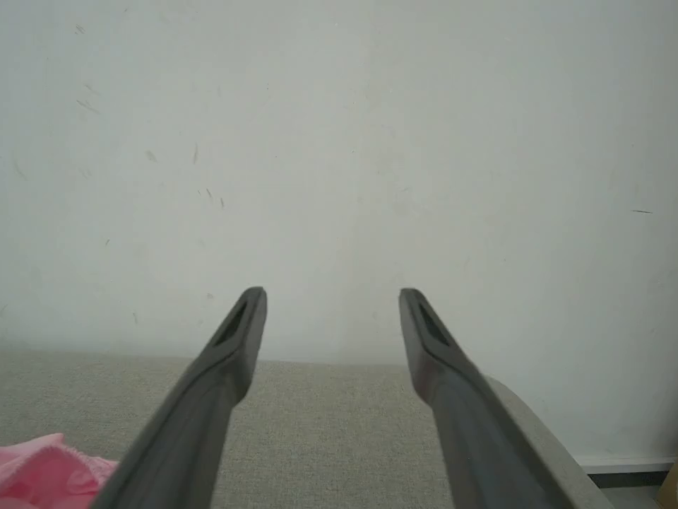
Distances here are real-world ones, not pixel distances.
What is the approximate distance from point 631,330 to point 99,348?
36.82 inches

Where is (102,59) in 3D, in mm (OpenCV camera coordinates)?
(-316, -261, 449)

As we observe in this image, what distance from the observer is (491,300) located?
0.588m

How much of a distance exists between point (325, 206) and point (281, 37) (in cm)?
23.1

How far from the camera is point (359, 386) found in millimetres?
431

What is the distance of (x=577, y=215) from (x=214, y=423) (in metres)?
0.629

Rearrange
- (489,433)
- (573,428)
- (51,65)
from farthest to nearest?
1. (573,428)
2. (51,65)
3. (489,433)

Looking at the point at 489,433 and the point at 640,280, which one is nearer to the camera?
the point at 489,433

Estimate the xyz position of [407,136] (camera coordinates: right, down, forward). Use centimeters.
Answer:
(9.7, -16.8, 49.9)

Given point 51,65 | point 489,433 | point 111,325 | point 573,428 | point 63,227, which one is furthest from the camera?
point 573,428

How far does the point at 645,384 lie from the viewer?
665mm

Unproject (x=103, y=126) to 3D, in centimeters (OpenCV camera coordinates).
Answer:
(-33.0, -18.0, 47.4)

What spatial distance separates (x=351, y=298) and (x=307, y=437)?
267 mm

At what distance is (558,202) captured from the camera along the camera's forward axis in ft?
1.774

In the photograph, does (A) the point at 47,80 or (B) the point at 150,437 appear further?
(A) the point at 47,80

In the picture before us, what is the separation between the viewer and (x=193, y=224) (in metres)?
0.524

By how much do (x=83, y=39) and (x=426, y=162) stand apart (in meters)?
0.493

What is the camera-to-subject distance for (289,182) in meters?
0.510

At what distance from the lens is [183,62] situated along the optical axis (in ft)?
1.494

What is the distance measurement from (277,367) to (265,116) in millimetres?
342

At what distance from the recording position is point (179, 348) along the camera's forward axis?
0.586 metres

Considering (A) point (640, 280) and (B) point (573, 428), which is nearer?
(A) point (640, 280)

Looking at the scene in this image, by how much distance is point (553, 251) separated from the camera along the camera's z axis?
1.857 feet
